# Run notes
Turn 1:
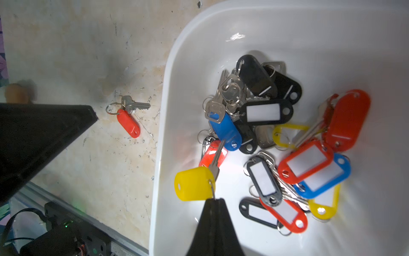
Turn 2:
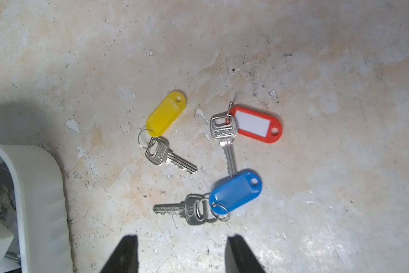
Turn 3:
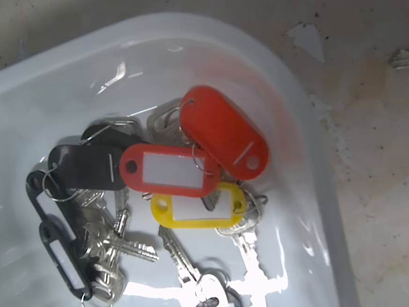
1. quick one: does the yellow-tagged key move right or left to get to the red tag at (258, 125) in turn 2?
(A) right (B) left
(A)
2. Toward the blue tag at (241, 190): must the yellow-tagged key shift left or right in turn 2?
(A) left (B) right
(B)
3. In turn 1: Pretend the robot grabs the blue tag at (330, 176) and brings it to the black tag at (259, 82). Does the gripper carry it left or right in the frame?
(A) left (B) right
(A)
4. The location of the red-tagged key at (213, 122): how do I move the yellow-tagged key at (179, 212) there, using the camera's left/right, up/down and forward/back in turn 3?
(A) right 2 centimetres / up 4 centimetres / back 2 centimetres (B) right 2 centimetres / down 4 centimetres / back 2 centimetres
(A)
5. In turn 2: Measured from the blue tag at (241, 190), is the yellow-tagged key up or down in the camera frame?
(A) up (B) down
(A)
